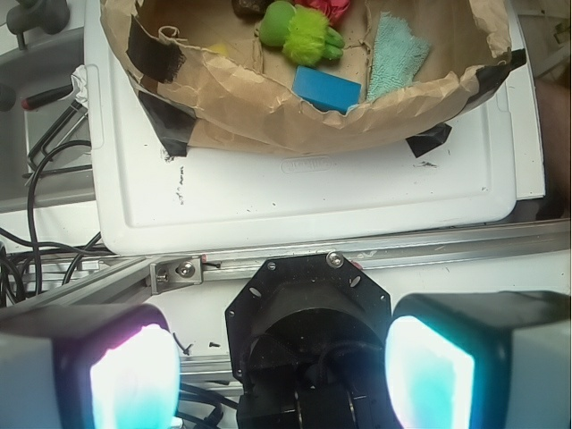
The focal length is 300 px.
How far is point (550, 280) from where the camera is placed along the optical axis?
0.28 m

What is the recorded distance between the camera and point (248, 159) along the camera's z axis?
0.28 m

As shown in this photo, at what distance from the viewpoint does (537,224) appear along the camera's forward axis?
0.911ft

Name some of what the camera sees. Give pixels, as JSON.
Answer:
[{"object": "blue cloth", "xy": [398, 54]}]

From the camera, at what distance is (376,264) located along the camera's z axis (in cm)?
28.3
